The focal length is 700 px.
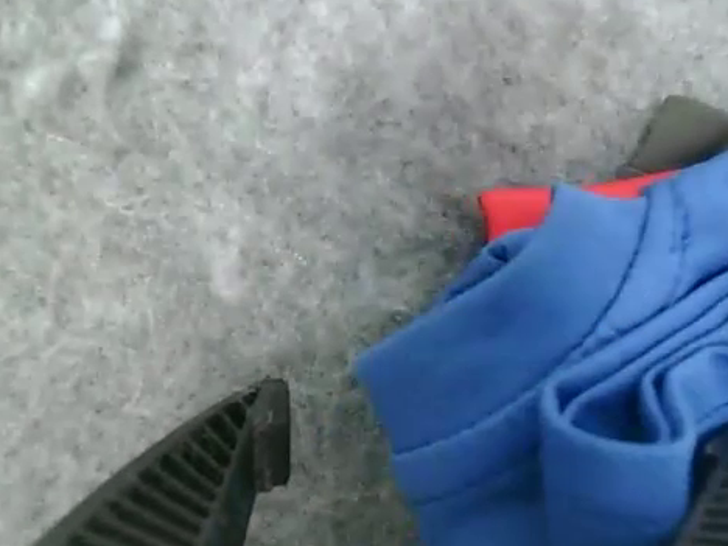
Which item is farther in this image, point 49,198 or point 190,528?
point 49,198

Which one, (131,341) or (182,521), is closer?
(182,521)

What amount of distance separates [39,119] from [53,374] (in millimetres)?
43

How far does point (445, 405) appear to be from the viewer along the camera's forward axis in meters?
0.113

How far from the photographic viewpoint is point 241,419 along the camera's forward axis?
0.116m

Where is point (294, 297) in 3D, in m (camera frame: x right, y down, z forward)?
(-0.013, 0.005, 0.133)

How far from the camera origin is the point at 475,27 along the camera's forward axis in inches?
5.77

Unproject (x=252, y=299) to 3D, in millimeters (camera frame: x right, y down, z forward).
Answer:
(-21, 5, 130)

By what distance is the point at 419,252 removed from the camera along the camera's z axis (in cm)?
14.3

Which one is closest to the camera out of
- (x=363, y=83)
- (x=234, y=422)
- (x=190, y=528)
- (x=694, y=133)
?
(x=190, y=528)

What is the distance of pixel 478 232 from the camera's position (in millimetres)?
149

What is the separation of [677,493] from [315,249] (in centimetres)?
7.2

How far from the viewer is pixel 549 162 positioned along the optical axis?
0.512ft

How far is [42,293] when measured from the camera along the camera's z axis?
117mm

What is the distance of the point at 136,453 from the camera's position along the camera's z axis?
12.3 cm

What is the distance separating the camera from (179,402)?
12.6 centimetres

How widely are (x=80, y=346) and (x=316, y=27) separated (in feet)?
0.239

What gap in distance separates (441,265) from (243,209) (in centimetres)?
4.3

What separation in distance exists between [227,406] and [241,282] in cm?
2.4

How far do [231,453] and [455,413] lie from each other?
3.6 centimetres

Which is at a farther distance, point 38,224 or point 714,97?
point 714,97

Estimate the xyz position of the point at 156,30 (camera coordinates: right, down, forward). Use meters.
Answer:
(-0.037, -0.043, 0.122)

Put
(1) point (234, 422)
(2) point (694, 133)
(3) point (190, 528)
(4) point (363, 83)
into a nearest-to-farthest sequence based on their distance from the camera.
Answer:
(3) point (190, 528) < (1) point (234, 422) < (4) point (363, 83) < (2) point (694, 133)
